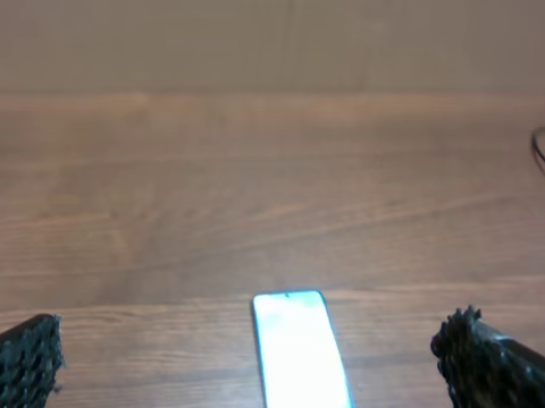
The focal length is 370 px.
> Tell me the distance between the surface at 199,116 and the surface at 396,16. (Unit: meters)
0.339 meters
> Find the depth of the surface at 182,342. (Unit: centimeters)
34.8 centimeters
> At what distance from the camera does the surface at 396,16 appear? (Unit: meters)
0.581 meters
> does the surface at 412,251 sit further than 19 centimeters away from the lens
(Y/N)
Y
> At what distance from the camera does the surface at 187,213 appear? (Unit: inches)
17.5 inches
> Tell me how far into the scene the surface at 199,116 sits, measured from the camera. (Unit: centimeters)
56.2 centimeters
